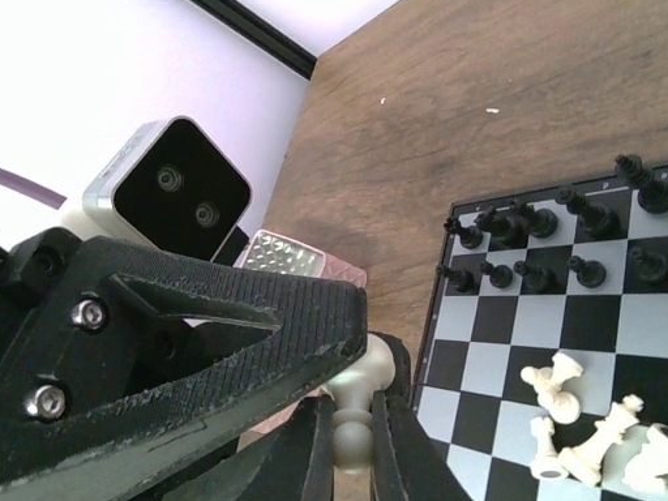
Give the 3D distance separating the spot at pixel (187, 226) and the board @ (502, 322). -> About 21.9cm
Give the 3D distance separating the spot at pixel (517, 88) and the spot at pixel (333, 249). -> About 24.1cm
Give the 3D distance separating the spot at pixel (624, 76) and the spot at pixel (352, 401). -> About 33.9cm
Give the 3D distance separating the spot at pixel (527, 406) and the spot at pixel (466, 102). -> About 28.5cm
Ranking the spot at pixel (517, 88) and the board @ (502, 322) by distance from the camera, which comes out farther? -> The spot at pixel (517, 88)
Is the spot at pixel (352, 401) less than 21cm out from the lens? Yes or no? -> Yes
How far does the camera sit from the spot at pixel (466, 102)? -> About 46.0cm
